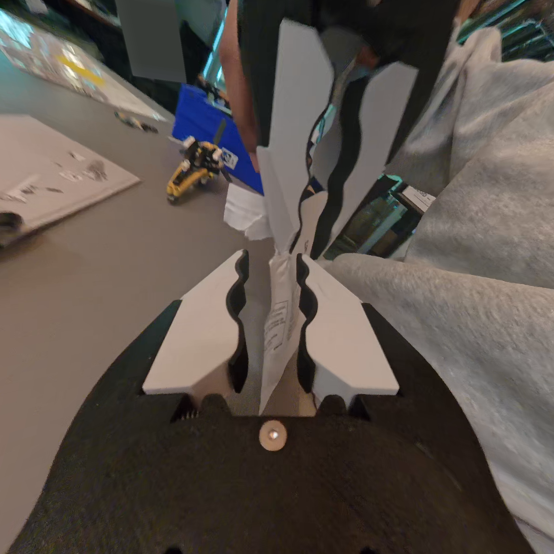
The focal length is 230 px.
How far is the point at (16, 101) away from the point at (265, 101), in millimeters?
388 millimeters.
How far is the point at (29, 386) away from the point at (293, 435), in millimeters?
140 millimeters.
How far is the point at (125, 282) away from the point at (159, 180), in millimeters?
222 millimeters.
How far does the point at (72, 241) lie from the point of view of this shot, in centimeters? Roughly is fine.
19 centimeters.
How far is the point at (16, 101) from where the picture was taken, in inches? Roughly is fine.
11 inches.
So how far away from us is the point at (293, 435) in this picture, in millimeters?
51 millimeters.
